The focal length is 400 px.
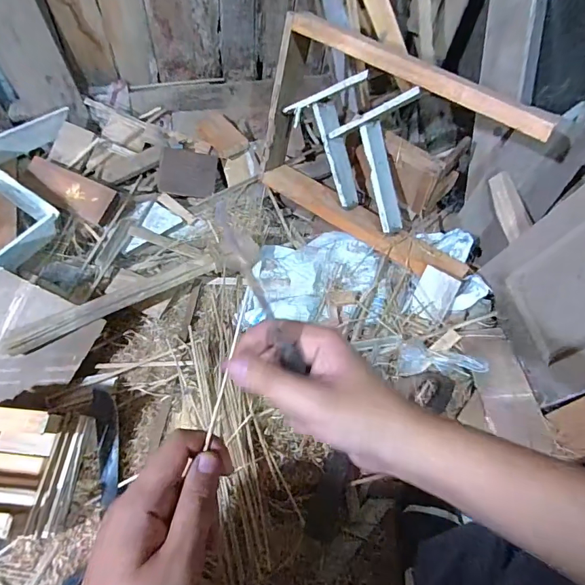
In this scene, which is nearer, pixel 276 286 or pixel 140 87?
pixel 276 286

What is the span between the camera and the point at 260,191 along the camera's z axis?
3.870 ft

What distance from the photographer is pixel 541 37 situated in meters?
0.93

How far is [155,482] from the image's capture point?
24.0 cm

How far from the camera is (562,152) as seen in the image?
0.92 metres

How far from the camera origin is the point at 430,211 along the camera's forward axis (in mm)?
1125

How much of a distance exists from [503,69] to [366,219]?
496 millimetres

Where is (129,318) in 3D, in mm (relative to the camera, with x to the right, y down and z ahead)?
(-391, 63, 963)

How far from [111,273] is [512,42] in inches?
44.35

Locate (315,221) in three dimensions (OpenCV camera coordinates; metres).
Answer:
(0.066, -0.200, 1.135)

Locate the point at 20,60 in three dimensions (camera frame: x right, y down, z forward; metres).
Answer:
(-0.749, -0.639, 1.108)

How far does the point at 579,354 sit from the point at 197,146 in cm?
109.3

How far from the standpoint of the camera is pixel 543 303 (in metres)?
0.83

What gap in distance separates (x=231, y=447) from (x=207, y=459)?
1.585 feet

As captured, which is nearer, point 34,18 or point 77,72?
point 34,18

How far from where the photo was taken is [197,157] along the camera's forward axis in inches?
45.12

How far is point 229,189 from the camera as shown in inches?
46.65

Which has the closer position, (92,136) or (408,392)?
(408,392)

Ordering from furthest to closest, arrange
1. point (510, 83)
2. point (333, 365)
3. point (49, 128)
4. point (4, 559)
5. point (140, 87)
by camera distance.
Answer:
point (140, 87), point (49, 128), point (510, 83), point (4, 559), point (333, 365)

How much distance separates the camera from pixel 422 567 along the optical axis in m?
0.57

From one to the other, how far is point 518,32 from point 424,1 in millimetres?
254

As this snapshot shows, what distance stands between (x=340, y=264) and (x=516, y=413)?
498mm

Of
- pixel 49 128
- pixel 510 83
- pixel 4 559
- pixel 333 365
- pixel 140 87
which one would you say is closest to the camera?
pixel 333 365
